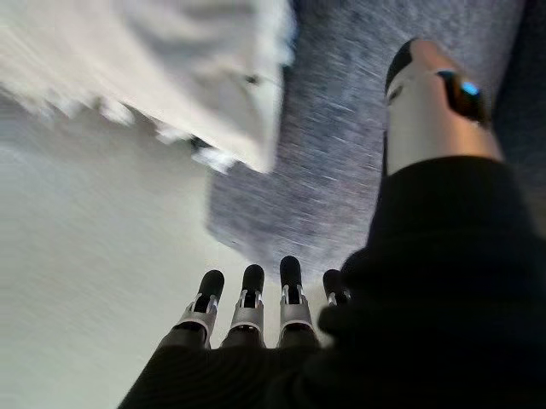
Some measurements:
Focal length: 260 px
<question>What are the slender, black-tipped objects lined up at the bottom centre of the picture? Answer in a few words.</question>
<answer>Fingers of a robotic hand</answer>
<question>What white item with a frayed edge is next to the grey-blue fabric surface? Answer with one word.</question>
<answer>Cloth</answer>
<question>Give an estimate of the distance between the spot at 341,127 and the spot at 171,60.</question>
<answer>0.113 meters.</answer>
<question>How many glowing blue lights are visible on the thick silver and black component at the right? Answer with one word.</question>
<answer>One</answer>
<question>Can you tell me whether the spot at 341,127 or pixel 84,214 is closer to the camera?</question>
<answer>The spot at 341,127.</answer>
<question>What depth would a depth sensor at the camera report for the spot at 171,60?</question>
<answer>0.129 meters.</answer>
